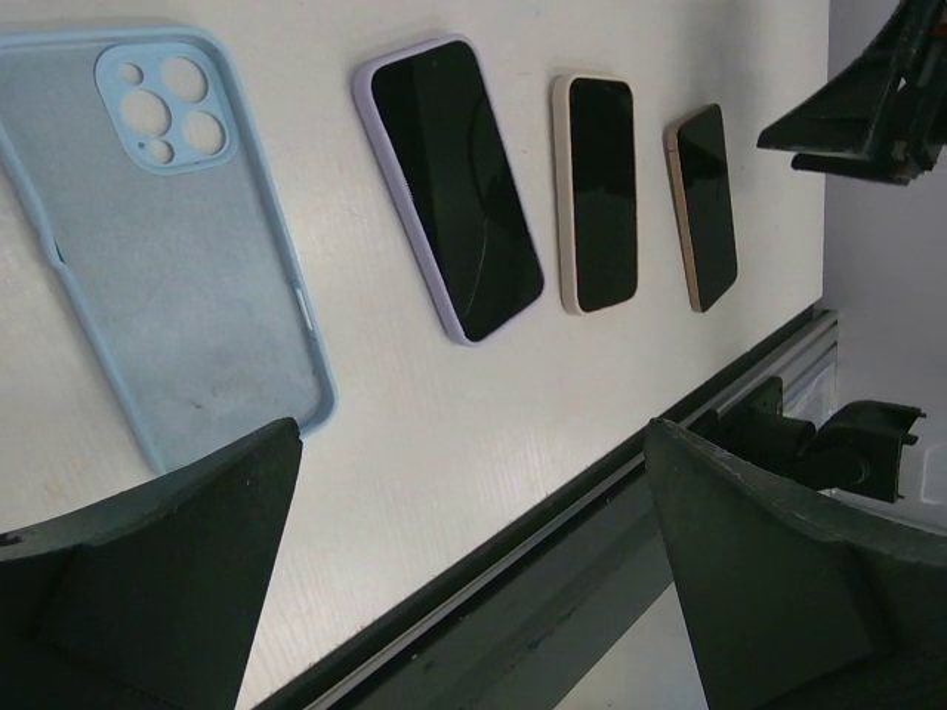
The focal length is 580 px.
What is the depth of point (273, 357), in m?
0.252
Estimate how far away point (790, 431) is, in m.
0.536
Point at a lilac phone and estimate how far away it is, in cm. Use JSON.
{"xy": [422, 102], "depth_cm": 27.4}
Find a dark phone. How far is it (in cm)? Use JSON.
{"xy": [600, 102], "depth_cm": 36.1}
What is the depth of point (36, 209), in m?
0.190
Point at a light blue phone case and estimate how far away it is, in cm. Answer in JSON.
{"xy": [169, 250], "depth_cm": 21.9}
